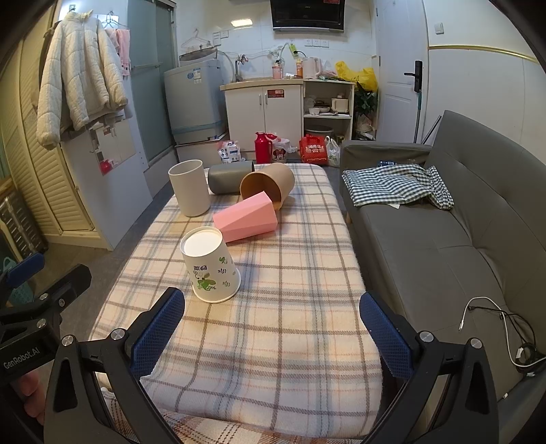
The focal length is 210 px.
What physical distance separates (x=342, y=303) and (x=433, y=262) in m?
0.508

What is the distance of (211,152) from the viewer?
1.901 meters

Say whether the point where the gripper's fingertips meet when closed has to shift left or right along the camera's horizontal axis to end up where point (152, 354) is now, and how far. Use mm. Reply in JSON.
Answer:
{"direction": "left", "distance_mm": 52}

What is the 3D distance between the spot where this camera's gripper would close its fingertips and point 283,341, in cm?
12.8

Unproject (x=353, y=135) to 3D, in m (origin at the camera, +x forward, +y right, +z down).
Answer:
(1.979, 0.864, -1.003)

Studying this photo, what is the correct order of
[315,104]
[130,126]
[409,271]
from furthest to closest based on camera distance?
1. [315,104]
2. [130,126]
3. [409,271]

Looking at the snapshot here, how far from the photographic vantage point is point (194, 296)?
0.887ft

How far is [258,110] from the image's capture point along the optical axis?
1718 mm

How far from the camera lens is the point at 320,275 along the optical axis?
11.42 inches

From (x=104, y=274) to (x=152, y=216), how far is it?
588 millimetres

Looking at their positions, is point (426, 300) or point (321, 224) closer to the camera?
point (321, 224)

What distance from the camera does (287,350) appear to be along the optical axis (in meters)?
0.207

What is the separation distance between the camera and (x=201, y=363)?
0.194 meters

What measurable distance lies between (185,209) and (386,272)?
560 millimetres

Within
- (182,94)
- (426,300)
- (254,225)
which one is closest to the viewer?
(254,225)

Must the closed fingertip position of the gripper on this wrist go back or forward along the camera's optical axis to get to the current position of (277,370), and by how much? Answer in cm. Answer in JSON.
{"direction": "forward", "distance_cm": 6.0}

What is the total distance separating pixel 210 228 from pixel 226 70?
2291 millimetres

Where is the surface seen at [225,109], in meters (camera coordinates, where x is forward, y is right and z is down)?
(1.886, -0.492, -1.232)

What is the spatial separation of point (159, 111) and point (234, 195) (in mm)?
1772

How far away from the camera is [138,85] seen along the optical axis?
3.772ft

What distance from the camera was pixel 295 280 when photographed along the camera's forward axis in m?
0.286

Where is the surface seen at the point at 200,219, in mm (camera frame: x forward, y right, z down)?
(410, -147, -19)

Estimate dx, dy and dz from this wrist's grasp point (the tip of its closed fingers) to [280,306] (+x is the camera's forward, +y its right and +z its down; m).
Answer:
(0.125, 0.008, 0.061)

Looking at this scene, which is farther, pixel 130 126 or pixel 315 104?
pixel 315 104

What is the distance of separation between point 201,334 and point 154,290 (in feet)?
0.367

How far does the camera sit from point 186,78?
55.62 inches

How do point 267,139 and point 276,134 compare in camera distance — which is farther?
point 276,134
